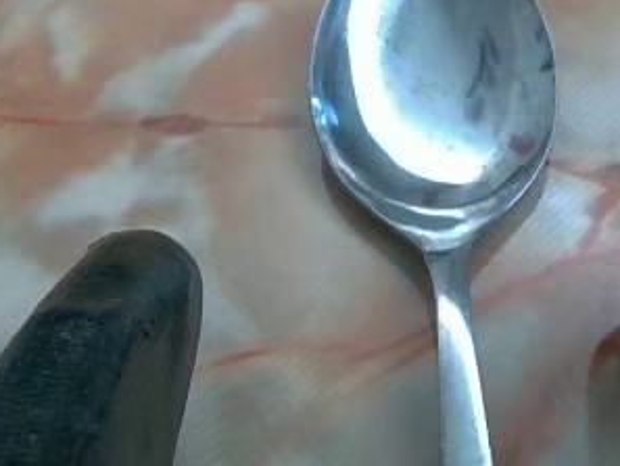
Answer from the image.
Question: Guess how far the surface at column 424, row 184 is from the lens. Measure in cm. Roughly is fine. Just the number.
Answer: 13

Question: What's the distance from my viewpoint to the surface at column 552, row 109? Measure in cm. Roughly is fine. Just the number.
Answer: 14

Question: What distance is the spoon @ column 443, row 170 from the camera at? Measure in cm. Roughly is fine. Just the number.
Answer: 13

Question: Estimate depth: the surface at column 441, row 301. Measure in cm. Roughly is fine. Just the number.
Answer: 13

Question: The surface at column 595, row 118 — depth? Measure in cm. Roughly is fine. Just the number.
Answer: 15

